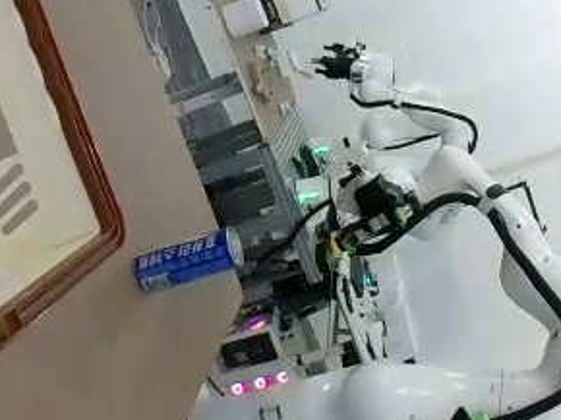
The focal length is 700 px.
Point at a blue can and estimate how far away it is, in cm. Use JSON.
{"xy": [207, 254], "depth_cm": 85.8}
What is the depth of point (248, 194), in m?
2.82
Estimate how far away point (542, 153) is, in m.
4.04
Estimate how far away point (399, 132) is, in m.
3.22
